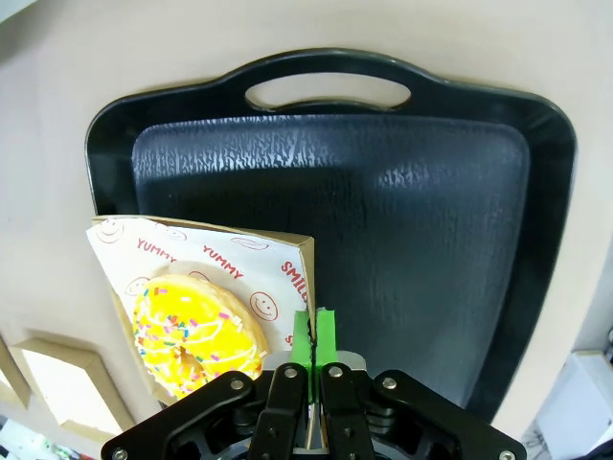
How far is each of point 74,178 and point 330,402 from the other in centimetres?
22.8

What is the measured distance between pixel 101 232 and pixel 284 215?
0.106 metres

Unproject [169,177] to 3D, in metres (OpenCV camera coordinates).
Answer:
(-0.088, -0.037, 0.201)

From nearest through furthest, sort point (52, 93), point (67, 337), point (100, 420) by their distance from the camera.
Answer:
point (52, 93) → point (67, 337) → point (100, 420)

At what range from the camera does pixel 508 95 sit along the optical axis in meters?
0.148

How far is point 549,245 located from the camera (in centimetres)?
17.9

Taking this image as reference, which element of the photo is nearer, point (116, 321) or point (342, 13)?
point (342, 13)

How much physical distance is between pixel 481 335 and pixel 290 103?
0.209 meters

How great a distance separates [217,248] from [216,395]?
0.248ft

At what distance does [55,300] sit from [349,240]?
26.8 cm

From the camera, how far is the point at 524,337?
0.675 ft

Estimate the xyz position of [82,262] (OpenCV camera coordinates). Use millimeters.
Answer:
(-181, 19, 234)

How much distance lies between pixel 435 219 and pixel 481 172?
0.133 feet

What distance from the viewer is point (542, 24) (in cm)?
14.7

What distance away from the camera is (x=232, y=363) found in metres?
0.163

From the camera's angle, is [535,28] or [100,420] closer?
[535,28]

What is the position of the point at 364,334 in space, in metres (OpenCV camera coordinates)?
(0.038, 0.068, 0.237)

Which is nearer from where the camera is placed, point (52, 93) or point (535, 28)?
point (535, 28)

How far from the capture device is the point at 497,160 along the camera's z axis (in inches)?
7.21

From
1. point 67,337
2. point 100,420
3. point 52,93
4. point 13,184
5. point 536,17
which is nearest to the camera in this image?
point 536,17

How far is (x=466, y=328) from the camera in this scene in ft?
0.759

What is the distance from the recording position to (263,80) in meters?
0.154

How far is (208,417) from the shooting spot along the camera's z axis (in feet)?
0.275
